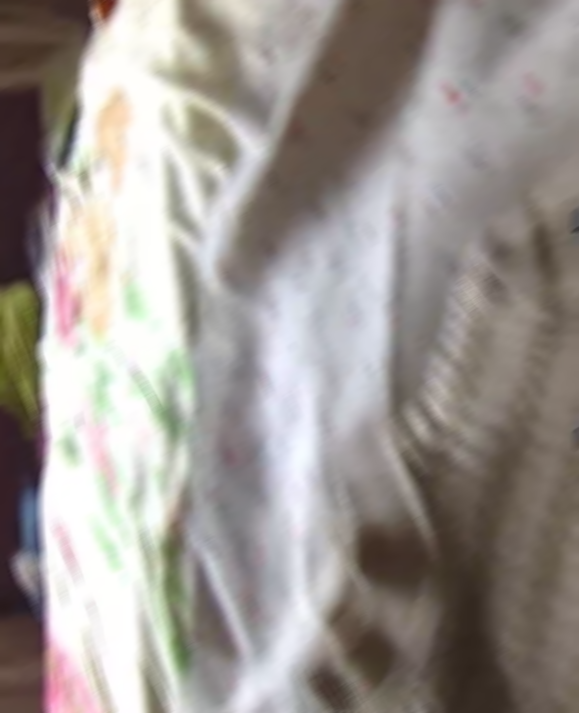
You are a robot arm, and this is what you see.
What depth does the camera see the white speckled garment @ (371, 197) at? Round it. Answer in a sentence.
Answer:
The range from the camera to the white speckled garment @ (371, 197) is 32 cm.
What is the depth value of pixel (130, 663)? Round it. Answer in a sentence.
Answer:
The estimated depth of pixel (130, 663) from the camera is 68 cm.
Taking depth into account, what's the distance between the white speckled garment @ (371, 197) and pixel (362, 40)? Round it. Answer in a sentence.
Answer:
In the real scene, the white speckled garment @ (371, 197) and pixel (362, 40) are separated by 8 cm, point to point.
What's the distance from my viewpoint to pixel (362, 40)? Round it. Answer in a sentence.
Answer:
Measured from the camera, pixel (362, 40) is 30 cm away.
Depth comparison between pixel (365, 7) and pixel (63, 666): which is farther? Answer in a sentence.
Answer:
Between pixel (365, 7) and pixel (63, 666), the one lying at greater depth is pixel (63, 666).
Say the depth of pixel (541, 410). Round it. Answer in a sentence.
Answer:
The picture puts pixel (541, 410) at a depth of 22 cm.
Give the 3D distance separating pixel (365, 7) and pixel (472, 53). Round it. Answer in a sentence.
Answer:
Pixel (365, 7) and pixel (472, 53) are 7 cm apart.
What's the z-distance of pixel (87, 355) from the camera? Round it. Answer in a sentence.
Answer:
Pixel (87, 355) appears at a camera distance of 78 cm.
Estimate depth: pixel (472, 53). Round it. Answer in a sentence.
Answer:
The scene depth at pixel (472, 53) is 25 cm.
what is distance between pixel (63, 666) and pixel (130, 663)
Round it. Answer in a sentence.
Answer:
The segment joining pixel (63, 666) and pixel (130, 663) has a length of 53 cm.
